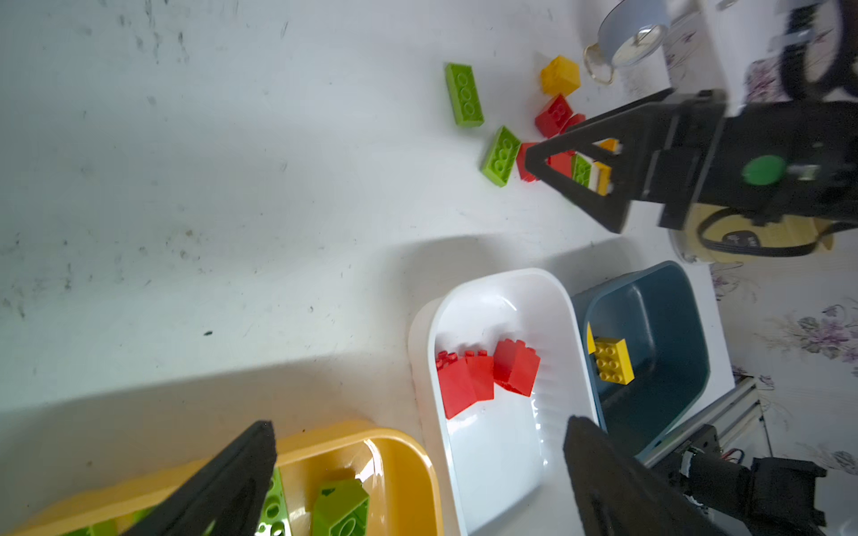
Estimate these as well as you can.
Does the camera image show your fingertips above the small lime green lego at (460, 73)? No
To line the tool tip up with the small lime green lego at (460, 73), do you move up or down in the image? Up
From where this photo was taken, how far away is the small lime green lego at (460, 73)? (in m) Around 0.340 metres
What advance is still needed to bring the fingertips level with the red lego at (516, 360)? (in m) Around 0.159 metres
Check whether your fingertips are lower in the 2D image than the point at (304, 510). No
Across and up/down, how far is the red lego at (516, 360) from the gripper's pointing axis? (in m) 0.093 metres to the right, 0.120 metres down
